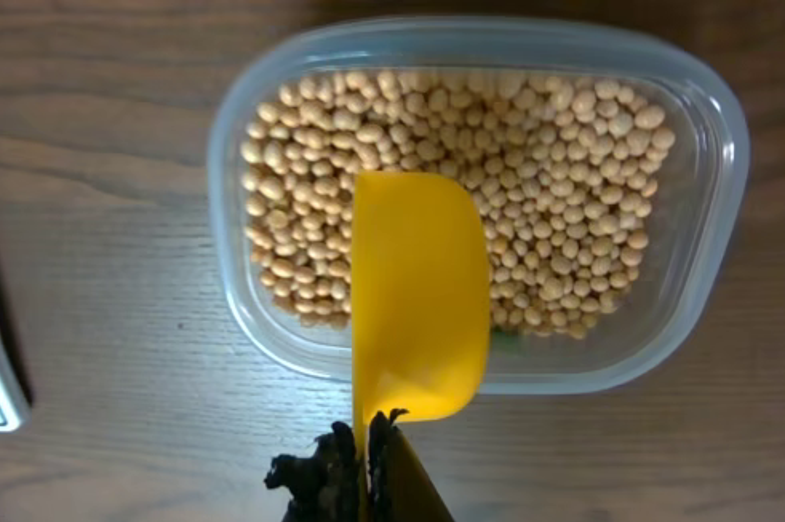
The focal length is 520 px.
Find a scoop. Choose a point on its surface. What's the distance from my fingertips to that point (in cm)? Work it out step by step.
Where the fingertips would meet: at (345, 475), depth ≈ 9.5 cm
Scoop: at (421, 270), depth ≈ 11.3 cm
Ahead = object depth - fingertip depth = 11.3 - 9.5 = 1.8 cm
Right of the fingertips ≈ 1.6 cm
Down from the fingertips ≈ -3.8 cm
Distance = √(ahead² + right² + down²) = √(1.8² + 1.6² + (-3.8)²) = 4.5 cm
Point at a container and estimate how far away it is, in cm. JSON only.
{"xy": [537, 364], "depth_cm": 18.7}
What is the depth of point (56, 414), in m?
0.312
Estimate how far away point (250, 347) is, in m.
0.277
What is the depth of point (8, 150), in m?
0.241
